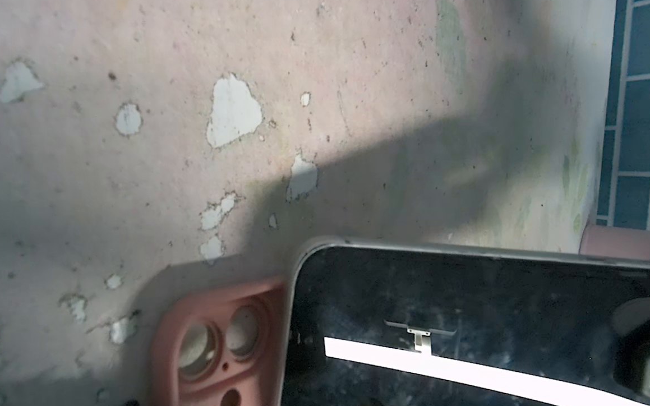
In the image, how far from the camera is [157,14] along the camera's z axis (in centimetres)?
8.5

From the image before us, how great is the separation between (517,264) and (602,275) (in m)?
0.030

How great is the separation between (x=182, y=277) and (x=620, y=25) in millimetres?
725

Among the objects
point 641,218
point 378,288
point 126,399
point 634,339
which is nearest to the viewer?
point 126,399

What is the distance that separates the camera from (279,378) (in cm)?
10.8

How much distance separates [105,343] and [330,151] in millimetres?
94

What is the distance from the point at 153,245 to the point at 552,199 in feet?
1.328

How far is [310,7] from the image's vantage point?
0.127 meters

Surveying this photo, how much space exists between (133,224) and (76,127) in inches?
0.98

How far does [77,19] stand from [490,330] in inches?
5.34

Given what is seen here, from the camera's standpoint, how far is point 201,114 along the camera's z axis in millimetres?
97

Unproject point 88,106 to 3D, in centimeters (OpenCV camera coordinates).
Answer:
(-5.3, -2.0, 7.5)

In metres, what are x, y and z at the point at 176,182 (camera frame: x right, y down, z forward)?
(-0.039, -0.005, 0.093)

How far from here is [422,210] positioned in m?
0.202

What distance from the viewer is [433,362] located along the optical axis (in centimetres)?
12.1

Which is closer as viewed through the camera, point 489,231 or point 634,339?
point 634,339

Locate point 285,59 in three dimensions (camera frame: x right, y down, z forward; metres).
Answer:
(-0.014, -0.043, 0.120)

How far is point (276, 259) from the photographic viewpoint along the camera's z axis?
0.409 ft

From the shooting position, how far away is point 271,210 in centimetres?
12.1

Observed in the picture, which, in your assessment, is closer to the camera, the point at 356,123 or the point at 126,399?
the point at 126,399

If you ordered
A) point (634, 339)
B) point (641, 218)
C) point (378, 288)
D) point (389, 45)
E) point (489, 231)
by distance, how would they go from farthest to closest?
point (641, 218) → point (489, 231) → point (389, 45) → point (634, 339) → point (378, 288)

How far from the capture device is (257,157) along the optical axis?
114 millimetres

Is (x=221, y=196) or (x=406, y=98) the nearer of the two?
(x=221, y=196)
